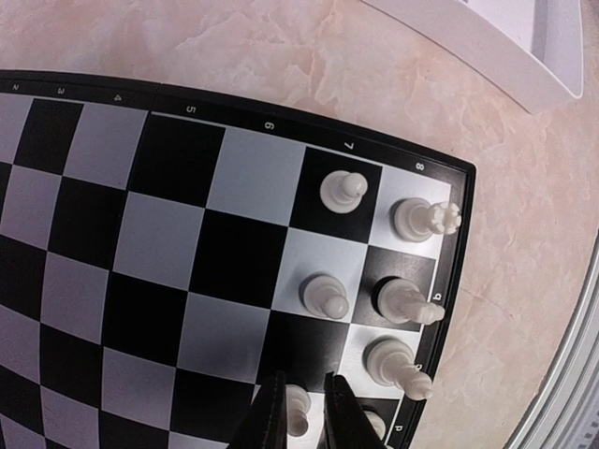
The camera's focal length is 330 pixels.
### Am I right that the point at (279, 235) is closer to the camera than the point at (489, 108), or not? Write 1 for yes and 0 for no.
1

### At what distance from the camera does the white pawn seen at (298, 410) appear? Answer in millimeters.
Relative to the camera, the white pawn seen at (298, 410) sits at a depth of 117mm.

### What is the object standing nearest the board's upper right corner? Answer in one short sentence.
It is a white chess rook.

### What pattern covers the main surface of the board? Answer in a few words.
Black and white checks

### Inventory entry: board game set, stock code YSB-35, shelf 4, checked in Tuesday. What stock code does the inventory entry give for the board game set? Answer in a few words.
YSB-35

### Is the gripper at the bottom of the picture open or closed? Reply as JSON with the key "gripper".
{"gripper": "open"}

